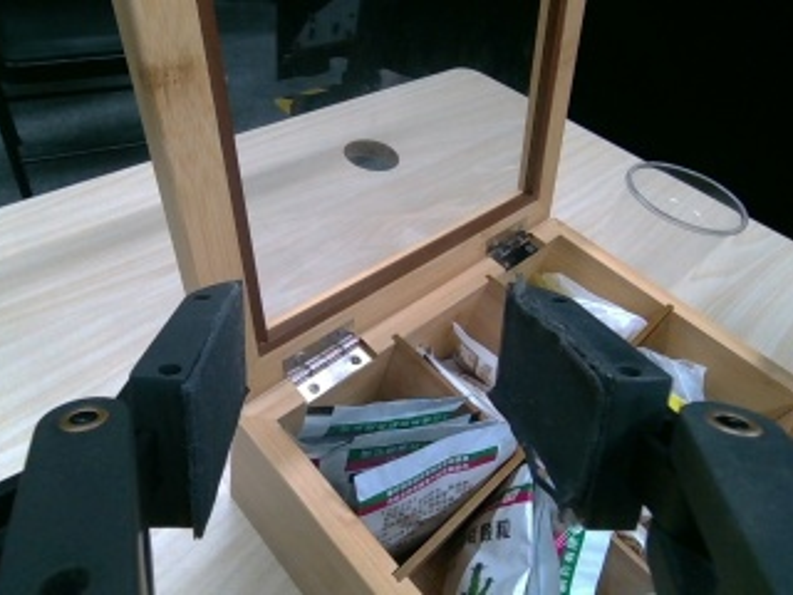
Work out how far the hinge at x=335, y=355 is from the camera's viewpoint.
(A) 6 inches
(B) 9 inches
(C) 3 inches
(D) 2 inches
B
